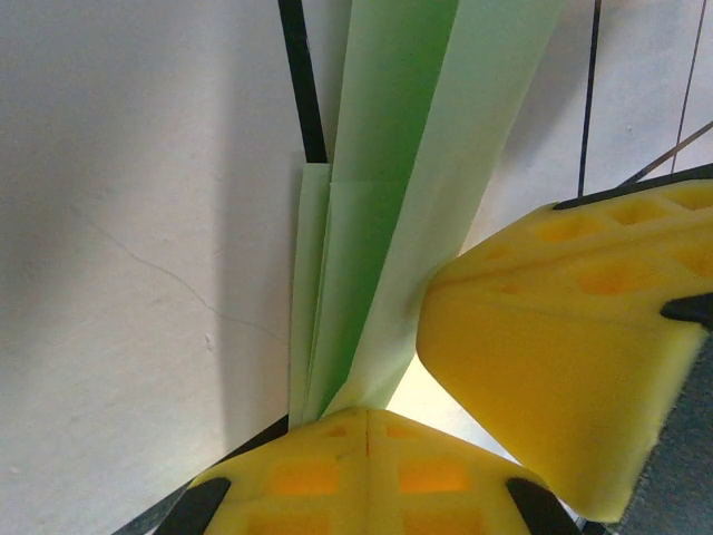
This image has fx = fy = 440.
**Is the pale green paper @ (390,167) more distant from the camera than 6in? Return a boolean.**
False

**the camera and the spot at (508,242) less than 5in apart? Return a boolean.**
True

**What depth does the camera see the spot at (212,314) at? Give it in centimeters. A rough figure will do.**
It's roughly 7cm from the lens.

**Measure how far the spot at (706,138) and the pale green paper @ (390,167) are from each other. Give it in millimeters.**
That's roughly 241mm.

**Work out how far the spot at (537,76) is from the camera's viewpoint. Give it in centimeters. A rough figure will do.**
It's about 11cm away.

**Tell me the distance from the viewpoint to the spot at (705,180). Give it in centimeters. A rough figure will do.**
I'd estimate 8cm.

